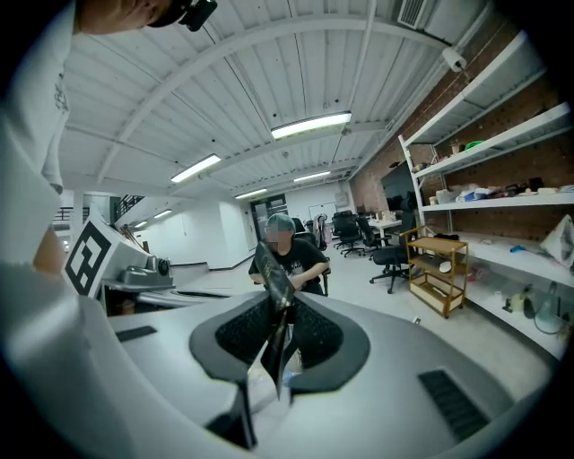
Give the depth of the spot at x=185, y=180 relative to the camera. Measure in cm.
~301.6cm
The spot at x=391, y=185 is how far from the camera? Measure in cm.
~205.5cm
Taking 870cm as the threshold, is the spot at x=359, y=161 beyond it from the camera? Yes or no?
No
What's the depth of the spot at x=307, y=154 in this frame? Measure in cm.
~339.0cm
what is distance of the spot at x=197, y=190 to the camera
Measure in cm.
~405.1cm
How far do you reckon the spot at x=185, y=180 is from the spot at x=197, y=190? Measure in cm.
~107.9cm
